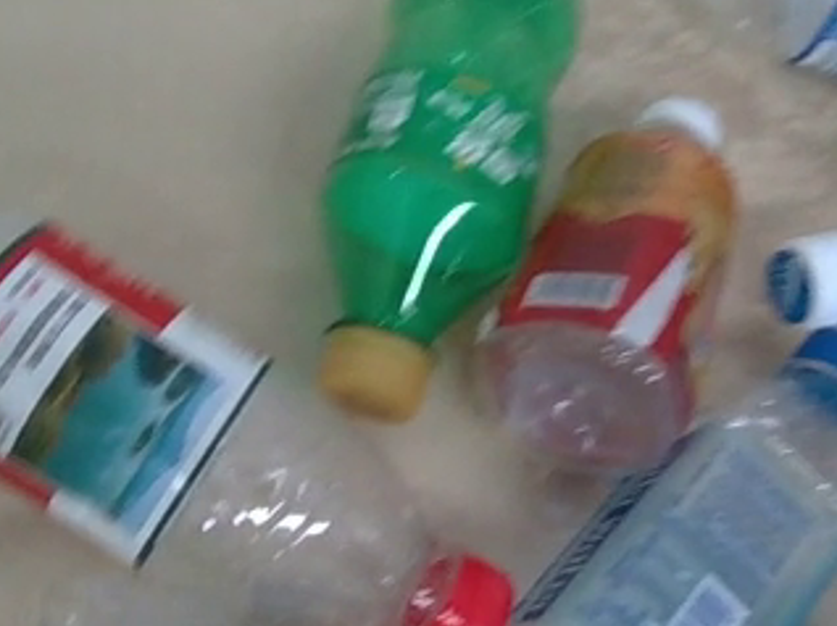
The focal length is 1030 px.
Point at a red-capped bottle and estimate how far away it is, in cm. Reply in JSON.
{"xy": [88, 390], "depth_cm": 23.3}
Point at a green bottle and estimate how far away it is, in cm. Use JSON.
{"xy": [448, 145], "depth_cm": 28.4}
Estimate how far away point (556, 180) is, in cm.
36.1
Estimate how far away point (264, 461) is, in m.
0.245
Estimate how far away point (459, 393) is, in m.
0.320
